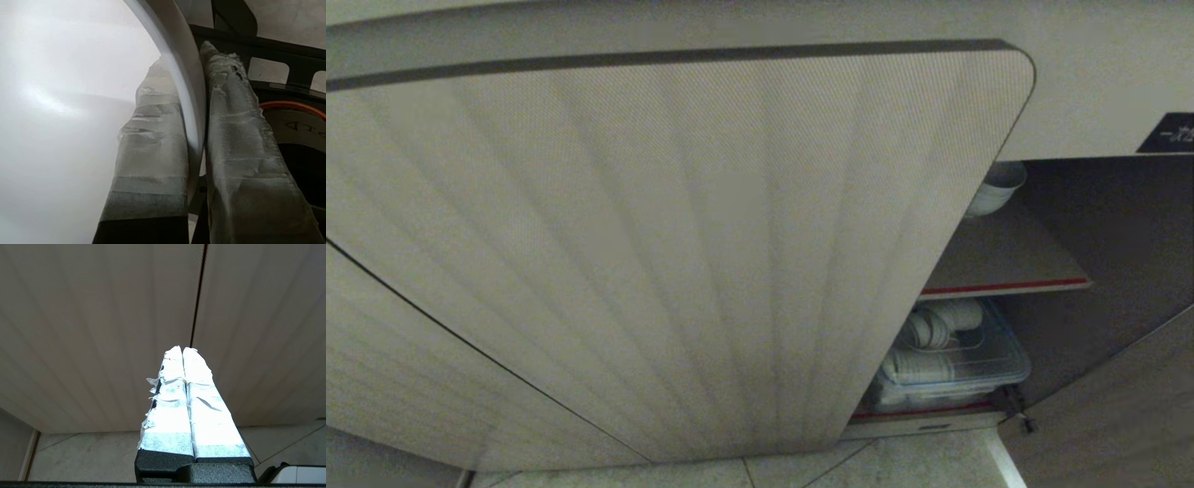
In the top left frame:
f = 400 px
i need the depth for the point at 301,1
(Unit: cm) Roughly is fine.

65 cm

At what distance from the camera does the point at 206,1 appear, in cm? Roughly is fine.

47 cm

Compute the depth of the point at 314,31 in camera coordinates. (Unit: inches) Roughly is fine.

27 in

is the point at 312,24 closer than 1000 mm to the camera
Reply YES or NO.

YES

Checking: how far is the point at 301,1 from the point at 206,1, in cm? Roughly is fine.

26 cm

